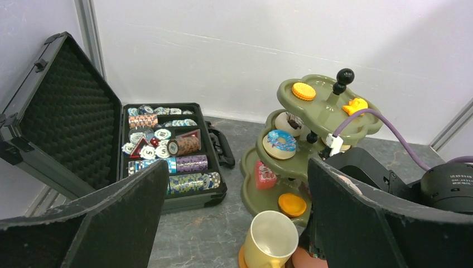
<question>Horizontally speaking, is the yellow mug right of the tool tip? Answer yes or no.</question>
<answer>yes</answer>
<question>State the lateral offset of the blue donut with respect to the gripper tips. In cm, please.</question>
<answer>right: 9.5 cm</answer>
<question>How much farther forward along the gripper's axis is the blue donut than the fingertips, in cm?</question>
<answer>~20.6 cm</answer>
